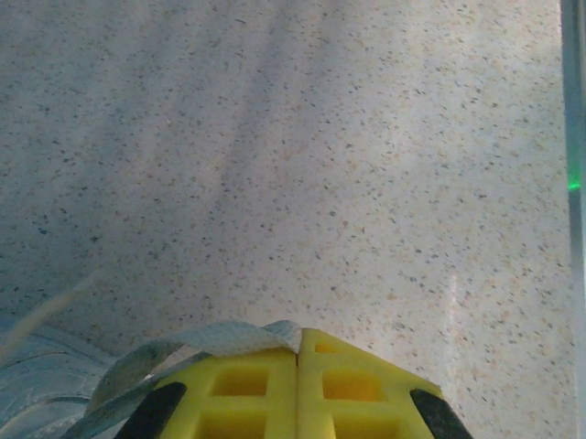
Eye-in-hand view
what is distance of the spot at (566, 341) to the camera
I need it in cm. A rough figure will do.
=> Its depth is about 21 centimetres.
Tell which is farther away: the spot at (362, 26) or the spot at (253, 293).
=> The spot at (362, 26), by depth.
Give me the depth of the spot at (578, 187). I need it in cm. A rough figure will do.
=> About 24 centimetres.
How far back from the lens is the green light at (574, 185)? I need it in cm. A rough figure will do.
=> 24 centimetres or so.
